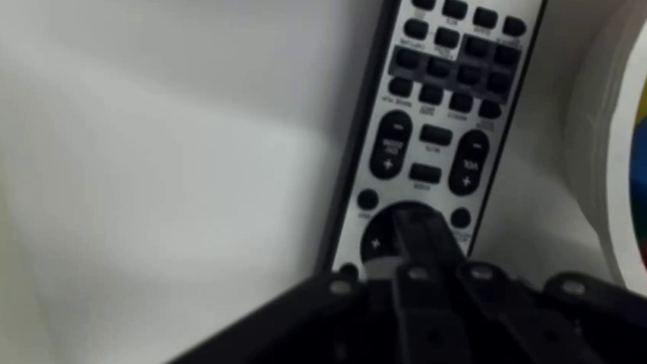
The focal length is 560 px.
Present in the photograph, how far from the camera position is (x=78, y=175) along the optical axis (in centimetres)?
17.4

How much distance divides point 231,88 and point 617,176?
116 mm

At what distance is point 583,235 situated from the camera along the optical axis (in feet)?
0.730

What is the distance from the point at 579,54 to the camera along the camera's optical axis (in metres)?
0.205

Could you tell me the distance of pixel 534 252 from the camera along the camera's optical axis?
21.9cm

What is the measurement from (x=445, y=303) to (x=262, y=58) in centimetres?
10.3

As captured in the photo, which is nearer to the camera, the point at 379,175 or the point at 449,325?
the point at 449,325

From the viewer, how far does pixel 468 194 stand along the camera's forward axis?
0.183 m

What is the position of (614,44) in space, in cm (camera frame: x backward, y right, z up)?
(-16.7, 8.6, 4.1)

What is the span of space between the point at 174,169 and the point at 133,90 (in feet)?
0.091

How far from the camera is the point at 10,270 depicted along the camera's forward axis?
173 mm

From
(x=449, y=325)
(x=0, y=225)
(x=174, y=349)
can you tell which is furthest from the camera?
(x=174, y=349)

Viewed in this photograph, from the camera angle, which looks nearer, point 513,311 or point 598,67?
point 513,311

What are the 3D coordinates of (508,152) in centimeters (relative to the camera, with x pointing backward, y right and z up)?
(-20.7, 6.8, 1.1)

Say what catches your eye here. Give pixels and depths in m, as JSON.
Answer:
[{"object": "remote", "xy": [449, 121], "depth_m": 0.177}]

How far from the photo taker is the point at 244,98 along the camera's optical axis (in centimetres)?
18.0

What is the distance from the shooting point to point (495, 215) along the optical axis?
212mm

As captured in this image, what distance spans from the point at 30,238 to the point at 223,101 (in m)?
0.075
